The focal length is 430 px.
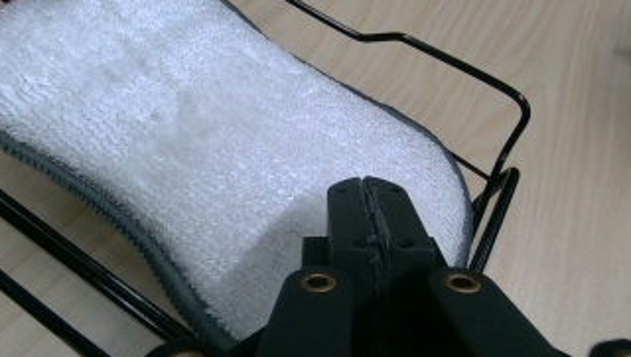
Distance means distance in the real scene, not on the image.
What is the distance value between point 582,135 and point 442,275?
0.217 metres

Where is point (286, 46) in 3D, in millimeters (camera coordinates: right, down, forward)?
(-15, -70, 230)

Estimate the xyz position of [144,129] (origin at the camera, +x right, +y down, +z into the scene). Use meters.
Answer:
(-0.049, -0.014, 0.125)

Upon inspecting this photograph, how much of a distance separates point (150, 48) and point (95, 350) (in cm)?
9.7

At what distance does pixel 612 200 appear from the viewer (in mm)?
216

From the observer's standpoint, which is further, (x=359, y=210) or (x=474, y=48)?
(x=474, y=48)

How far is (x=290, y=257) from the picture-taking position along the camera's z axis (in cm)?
10.0

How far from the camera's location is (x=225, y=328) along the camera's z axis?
0.282ft

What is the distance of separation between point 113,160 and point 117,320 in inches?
2.19

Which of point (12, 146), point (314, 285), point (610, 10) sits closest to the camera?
point (314, 285)

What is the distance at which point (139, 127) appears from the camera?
0.125 meters

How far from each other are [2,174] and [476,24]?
271mm

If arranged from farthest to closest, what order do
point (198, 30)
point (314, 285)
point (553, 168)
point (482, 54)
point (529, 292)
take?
1. point (482, 54)
2. point (553, 168)
3. point (529, 292)
4. point (198, 30)
5. point (314, 285)

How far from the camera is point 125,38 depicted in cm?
14.2

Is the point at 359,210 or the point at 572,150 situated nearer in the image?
the point at 359,210

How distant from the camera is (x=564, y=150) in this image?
0.230m

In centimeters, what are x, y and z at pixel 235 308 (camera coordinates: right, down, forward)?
(-1.7, 2.7, 9.0)

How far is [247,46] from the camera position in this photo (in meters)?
0.154

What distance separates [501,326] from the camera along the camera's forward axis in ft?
0.195

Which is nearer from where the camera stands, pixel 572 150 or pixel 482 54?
pixel 572 150

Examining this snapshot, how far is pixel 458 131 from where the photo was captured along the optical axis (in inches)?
8.72

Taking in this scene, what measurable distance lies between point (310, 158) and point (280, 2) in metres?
0.154

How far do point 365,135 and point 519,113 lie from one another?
0.140 m
